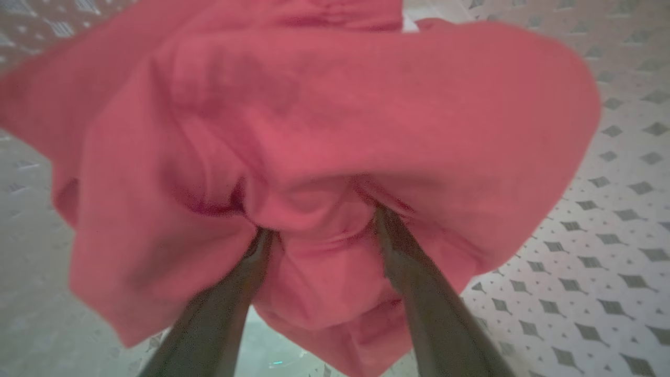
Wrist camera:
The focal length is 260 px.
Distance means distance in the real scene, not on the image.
<question>Between point (602, 236) and point (605, 157), what's the distance?</question>
<answer>roughly 2.4 inches</answer>
<question>Between point (607, 246) and point (610, 213), what's the distance?</question>
<answer>roughly 1.0 inches</answer>
<question>Between point (606, 327) and point (609, 91), what's the distance?</question>
<answer>roughly 7.6 inches</answer>
<question>depth of point (602, 236)</question>
<answer>I'd say 7.5 inches.</answer>
<question>Distance from camera to point (606, 327): does it exceed 4 inches?</question>
<answer>Yes</answer>
<question>Work out how far point (607, 246) is from the camera's viewpoint.</question>
<answer>Point (607, 246) sits about 7.5 inches away.</answer>
<question>Camera-to-point (565, 217) range?</question>
<answer>Close to 7.5 inches.</answer>
